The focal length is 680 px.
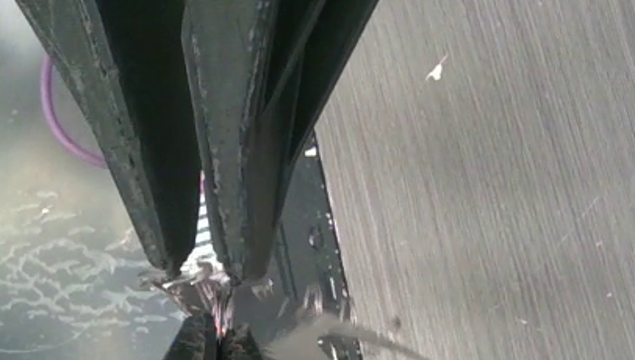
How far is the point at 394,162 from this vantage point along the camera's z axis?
0.53m

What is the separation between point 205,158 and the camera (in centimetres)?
13.1

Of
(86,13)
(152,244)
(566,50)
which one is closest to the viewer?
(86,13)

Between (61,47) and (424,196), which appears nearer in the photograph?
(61,47)

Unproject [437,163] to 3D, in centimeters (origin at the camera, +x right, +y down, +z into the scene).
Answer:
(8.6, -1.1, 51.7)

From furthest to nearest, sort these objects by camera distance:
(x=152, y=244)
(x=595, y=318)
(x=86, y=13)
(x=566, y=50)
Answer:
(x=566, y=50), (x=595, y=318), (x=152, y=244), (x=86, y=13)

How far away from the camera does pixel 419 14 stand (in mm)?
539

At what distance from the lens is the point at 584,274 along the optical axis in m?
0.48

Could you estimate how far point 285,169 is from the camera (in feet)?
0.50

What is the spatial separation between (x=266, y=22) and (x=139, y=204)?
0.156 ft

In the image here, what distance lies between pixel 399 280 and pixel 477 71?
0.16 m

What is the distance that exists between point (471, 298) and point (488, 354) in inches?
1.61

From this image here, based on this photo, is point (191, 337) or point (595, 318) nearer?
point (191, 337)

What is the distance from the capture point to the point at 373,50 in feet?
1.79

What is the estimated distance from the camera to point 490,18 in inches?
20.61

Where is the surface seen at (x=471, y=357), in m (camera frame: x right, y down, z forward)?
(0.108, 0.127, 0.486)

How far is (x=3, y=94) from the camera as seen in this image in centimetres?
64.1

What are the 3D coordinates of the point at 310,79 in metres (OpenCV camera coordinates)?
(-0.002, -0.022, 0.153)

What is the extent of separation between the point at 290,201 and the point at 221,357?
42.8cm

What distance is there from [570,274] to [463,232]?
75 millimetres

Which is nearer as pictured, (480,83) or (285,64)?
(285,64)

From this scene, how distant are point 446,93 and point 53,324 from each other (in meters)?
0.39

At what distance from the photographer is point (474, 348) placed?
1.597 feet
